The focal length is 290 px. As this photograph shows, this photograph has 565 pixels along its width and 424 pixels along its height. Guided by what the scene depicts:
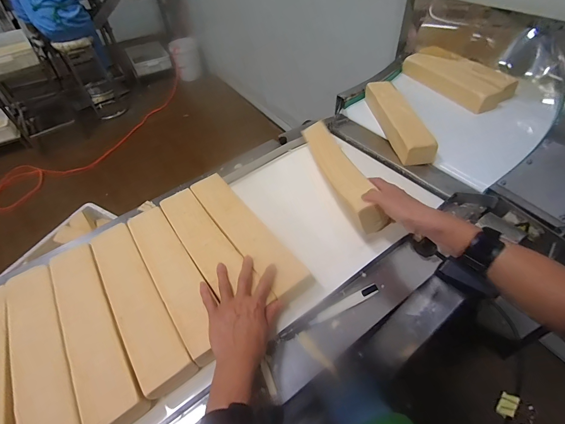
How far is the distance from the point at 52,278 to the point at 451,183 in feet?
2.931

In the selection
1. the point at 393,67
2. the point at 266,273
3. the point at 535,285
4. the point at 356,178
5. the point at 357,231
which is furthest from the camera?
the point at 393,67

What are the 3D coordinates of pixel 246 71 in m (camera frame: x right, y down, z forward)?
(-0.303, -1.186, 2.489)

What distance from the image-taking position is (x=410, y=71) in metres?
1.089

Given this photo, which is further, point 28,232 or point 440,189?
point 28,232

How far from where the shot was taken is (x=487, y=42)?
3.341ft

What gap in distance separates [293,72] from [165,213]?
183.7cm

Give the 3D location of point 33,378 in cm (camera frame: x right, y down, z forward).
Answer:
(-38.0, 25.4, 43.5)

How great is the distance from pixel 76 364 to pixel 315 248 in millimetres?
450

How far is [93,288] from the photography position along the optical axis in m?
0.523

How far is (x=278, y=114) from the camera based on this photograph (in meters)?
2.539

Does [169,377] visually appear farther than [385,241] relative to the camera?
No

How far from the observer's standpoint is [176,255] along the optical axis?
56.1 cm

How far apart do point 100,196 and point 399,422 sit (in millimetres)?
2126

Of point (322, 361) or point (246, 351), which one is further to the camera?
point (322, 361)

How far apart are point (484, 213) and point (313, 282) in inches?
15.93

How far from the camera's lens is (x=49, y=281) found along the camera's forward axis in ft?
1.783

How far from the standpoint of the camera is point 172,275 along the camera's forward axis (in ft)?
1.741

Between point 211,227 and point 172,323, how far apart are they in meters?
0.202

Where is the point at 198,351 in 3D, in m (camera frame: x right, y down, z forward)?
(-0.131, 0.217, 0.451)

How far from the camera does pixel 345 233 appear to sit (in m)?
0.626

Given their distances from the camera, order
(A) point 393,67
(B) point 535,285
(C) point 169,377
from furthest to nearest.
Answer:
(A) point 393,67 > (C) point 169,377 > (B) point 535,285

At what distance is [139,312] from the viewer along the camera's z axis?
491mm
